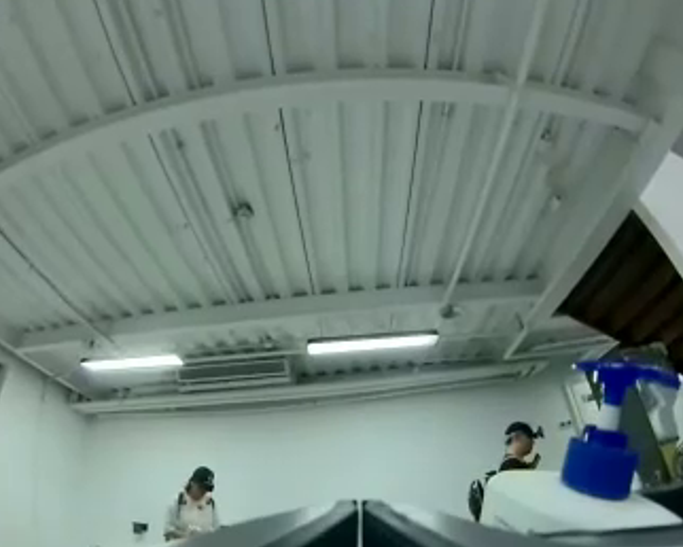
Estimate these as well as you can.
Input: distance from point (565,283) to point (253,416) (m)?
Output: 3.67 metres
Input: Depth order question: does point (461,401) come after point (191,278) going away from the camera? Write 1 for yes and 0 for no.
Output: 1
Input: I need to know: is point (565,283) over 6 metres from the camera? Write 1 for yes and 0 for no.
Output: 0
